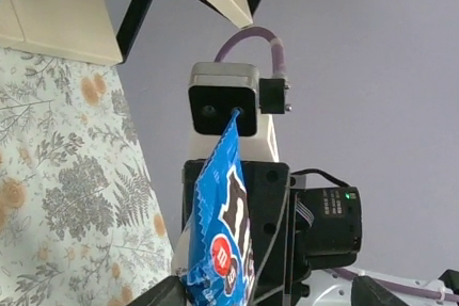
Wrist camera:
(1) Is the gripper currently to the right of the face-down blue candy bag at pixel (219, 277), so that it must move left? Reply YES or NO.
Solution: YES
